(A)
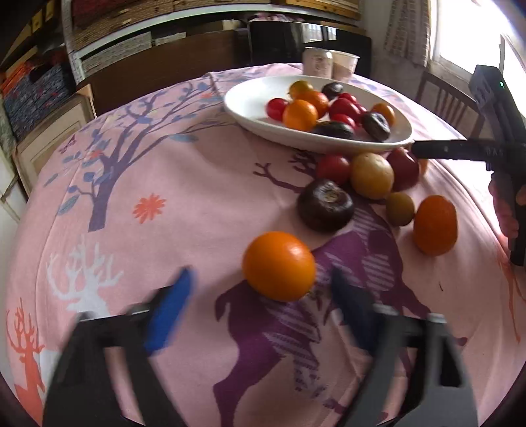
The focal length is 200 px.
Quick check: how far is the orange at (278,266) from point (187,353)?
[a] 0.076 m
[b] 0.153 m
a

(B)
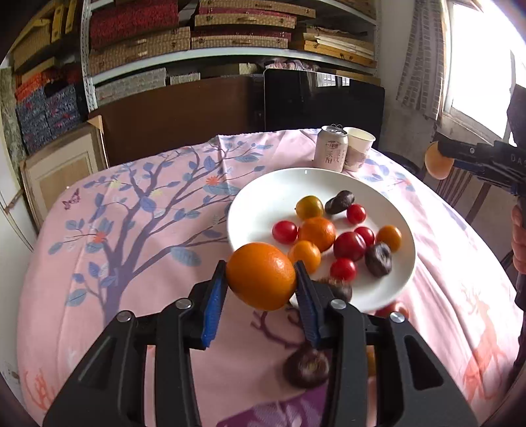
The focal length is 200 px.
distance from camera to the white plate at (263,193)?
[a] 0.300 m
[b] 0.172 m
a

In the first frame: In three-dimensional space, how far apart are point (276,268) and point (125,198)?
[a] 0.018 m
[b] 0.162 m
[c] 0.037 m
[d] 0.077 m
b

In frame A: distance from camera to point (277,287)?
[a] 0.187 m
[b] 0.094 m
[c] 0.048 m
b

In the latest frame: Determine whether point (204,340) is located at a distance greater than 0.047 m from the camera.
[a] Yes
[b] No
a

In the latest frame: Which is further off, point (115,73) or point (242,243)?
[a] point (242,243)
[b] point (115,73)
b

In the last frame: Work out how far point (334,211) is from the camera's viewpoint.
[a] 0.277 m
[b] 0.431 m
a

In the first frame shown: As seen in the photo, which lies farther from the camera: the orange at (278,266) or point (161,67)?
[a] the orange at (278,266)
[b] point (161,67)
b

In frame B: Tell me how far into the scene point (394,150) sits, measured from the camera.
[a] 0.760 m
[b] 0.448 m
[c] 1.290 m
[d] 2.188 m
c

